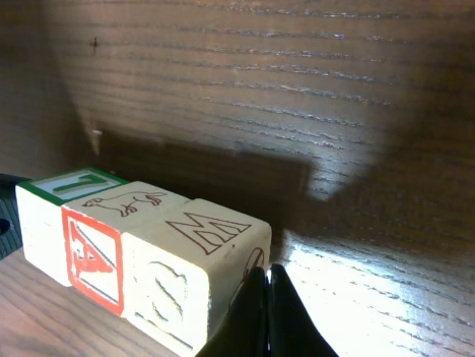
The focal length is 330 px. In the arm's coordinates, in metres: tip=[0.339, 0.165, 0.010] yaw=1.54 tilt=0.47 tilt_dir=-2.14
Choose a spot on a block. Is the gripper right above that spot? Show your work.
Block: at (45, 193)
Where the gripper would land: (284, 262)
Gap right in the picture ≈ -0.074 m
Gap up in the picture ≈ 0.024 m
Picture right, in the arm's axes = (cos(yaw), sin(yaw)) = (cos(1.54), sin(1.54)) = (0.031, 1.000)
Picture up, in the arm's axes = (-sin(yaw), cos(yaw)) = (-1.000, 0.031)
Move = gap right · picture right + gap up · picture up = -0.074 · (0.031, 1.000) + 0.024 · (-1.000, 0.031) = (-0.026, -0.073) m
Target = tip + move = (0.339, 0.165) + (-0.026, -0.073) = (0.313, 0.092) m
Length of the move = √((-0.026)² + (-0.073)²) = 0.077 m
Lined up (within 0.02 m)? 0.077 ≥ 0.02, so no
